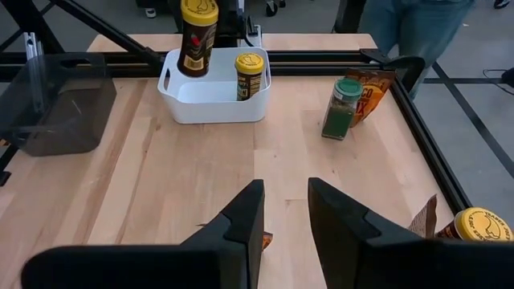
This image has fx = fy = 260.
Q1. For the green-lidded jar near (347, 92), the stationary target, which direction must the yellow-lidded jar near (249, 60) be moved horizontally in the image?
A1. right

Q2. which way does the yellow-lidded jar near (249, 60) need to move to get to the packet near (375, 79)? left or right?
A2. right

